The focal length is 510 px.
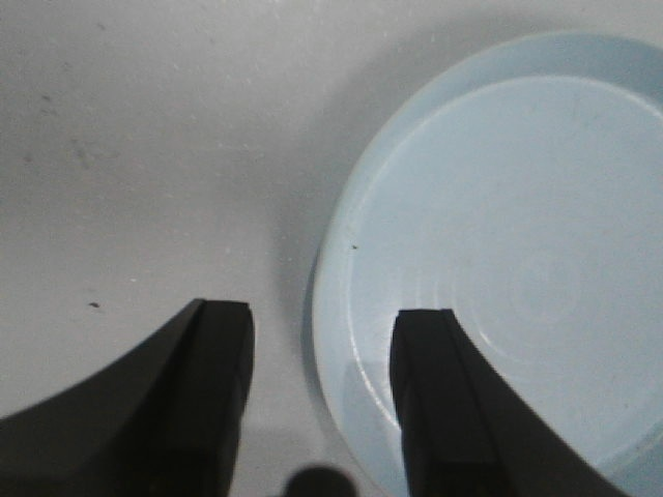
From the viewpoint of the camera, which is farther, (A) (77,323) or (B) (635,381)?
(B) (635,381)

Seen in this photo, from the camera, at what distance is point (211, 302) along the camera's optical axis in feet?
0.374

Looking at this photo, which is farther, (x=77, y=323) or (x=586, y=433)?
(x=586, y=433)

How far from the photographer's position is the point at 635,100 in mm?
199

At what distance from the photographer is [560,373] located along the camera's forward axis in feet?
0.666

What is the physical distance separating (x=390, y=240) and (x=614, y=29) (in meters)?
0.119

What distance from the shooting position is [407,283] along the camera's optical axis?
0.191 meters

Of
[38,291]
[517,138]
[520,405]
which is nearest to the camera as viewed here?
[520,405]

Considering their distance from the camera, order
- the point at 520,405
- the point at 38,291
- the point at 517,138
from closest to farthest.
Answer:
the point at 520,405 → the point at 38,291 → the point at 517,138

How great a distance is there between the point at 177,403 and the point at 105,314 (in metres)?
0.109

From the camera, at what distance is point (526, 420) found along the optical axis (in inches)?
3.06

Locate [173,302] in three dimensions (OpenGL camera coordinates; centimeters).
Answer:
(-5.5, -2.7, -17.8)

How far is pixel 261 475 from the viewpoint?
0.189m

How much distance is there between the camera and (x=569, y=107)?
0.195 m

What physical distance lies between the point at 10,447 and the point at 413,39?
0.555ft

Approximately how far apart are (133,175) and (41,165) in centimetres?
2.9

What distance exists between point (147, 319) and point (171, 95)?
0.077 m

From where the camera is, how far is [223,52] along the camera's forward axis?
0.175 meters

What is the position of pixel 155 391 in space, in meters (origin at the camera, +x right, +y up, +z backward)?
(-0.027, -0.025, -0.078)

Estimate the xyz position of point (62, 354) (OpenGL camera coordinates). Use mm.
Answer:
(-92, -44, -174)

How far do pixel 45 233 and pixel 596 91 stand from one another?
0.674ft

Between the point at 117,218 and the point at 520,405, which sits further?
the point at 117,218

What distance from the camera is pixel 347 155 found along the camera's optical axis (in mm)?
184
